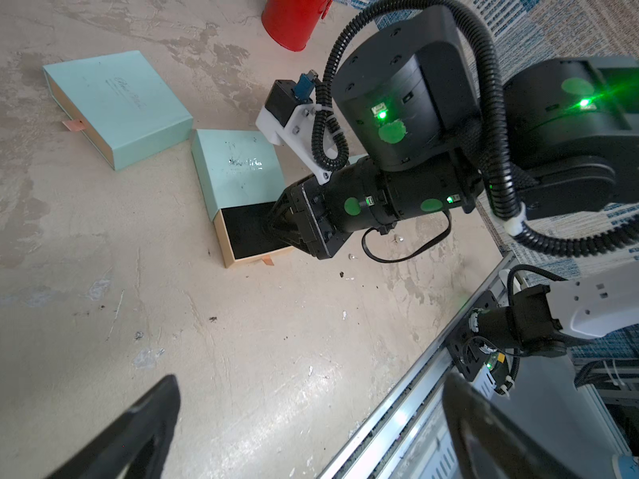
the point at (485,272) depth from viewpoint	58.4 centimetres
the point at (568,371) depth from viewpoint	61.9 centimetres
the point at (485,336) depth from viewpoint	46.0 centimetres
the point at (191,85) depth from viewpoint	34.3 centimetres
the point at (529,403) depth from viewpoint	50.0 centimetres
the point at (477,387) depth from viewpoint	43.9 centimetres
